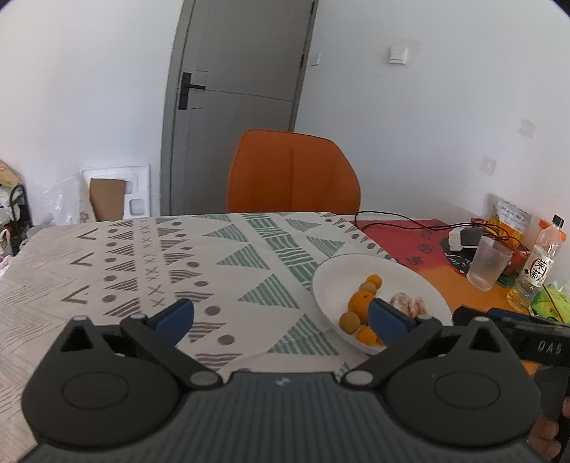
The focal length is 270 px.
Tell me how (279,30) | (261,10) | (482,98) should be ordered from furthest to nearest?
(279,30)
(261,10)
(482,98)

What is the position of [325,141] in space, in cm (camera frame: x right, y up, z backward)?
(15.1, 34.5, -89.7)

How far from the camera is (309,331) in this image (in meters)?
0.30

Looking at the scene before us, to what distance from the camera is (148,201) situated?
1531 mm

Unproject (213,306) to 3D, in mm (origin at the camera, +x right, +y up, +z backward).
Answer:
(-84, -82, -307)

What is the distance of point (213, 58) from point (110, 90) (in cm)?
64.6

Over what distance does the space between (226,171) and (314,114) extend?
2.226 feet

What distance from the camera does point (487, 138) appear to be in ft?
2.08

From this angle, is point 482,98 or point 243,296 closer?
point 243,296

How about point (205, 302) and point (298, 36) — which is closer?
point (205, 302)

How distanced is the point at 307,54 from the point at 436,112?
1.12m

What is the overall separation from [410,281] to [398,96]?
3.068 feet

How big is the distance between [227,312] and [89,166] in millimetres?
1568

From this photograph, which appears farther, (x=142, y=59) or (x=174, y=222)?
(x=142, y=59)

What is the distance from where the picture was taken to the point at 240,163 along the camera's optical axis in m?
0.72

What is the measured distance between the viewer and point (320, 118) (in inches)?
58.07

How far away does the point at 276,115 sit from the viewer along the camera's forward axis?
165.3 centimetres

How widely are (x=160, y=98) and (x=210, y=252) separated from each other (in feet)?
4.49

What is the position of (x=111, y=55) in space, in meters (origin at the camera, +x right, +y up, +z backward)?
(-0.987, 1.054, -1.004)

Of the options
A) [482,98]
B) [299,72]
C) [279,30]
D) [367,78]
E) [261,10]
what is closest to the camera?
[482,98]

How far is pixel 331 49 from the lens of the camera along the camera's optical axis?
50.47 inches

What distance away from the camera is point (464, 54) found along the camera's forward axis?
0.62m

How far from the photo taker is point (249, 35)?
1.29 meters
